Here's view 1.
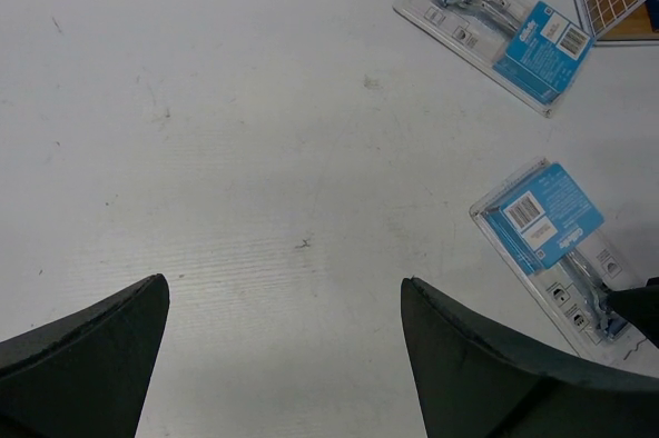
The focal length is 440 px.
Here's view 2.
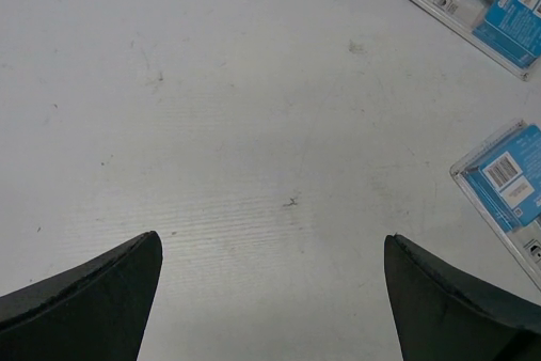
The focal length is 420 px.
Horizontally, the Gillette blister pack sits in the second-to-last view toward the right.
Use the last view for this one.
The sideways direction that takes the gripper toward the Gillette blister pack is right.
